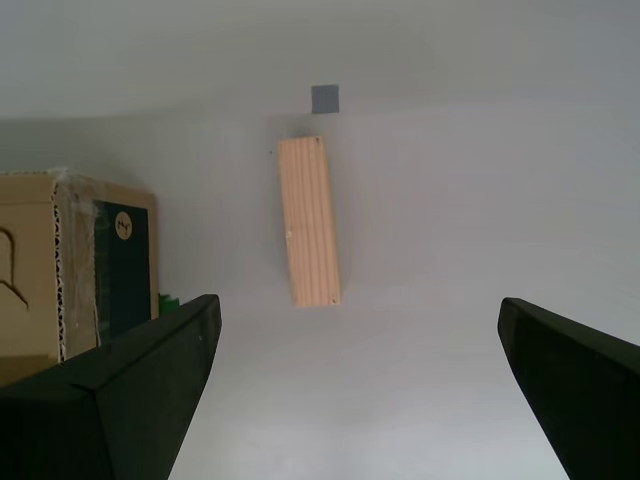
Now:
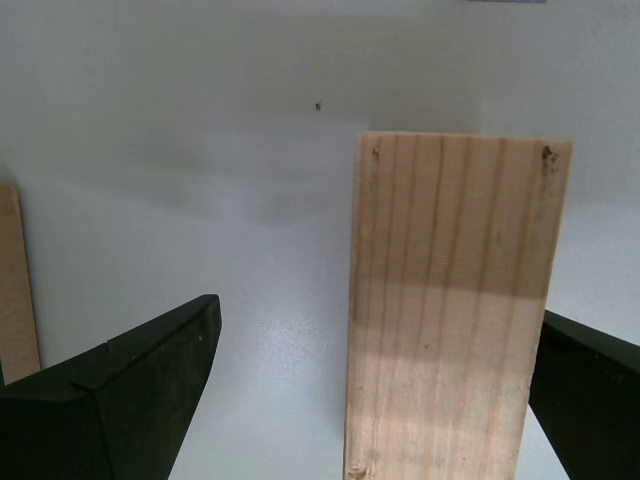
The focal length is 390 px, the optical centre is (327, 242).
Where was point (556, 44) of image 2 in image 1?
[345, 125]
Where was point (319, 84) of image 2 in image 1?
[271, 146]
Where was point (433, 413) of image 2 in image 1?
[305, 210]
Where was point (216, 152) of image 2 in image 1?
[236, 174]
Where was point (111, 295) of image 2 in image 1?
[194, 239]
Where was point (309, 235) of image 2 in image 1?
[273, 200]
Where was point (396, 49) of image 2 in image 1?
[295, 132]
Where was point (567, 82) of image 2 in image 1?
[352, 135]
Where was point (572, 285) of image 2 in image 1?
[374, 204]
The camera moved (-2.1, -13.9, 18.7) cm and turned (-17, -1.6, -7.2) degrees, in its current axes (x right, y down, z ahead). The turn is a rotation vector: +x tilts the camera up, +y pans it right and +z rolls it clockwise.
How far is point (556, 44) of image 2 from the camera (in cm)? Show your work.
In image 1: (345, 125)
Lens distortion: small
Corrected for the turn = (345, 125) rotated by (17, 1.6, 7.2) degrees = (384, -14)
Disparity in x = 384 - 556 = -172 px
Pixels from centre = 384 - 327 = 57 px
Depth = (focal length * move right - pixels from centre * move ahead) / disparity = (390 * (-2.1) - 57 * 18.7) / (-172) = (-819 - 1065.9) / (-172) = -1884.9 / (-172) = 11.0 cm
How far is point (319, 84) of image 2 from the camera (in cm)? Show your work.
In image 1: (271, 146)
Lens distortion: small
Corrected for the turn = (271, 146) rotated by (17, 1.6, 7.2) degrees = (297, 3)
Disparity in y = 3 - 84 = -81 px
Pixels from centre = 3 - 242 = -239 px
Depth = (focal length * move down - pixels from centre * move ahead) / disparity = (390 * (-13.9) - (-239) * 18.7) / (-81) = (-5421 - (-4469.3)) / (-81) = -951.7 / (-81) = 11.7 cm
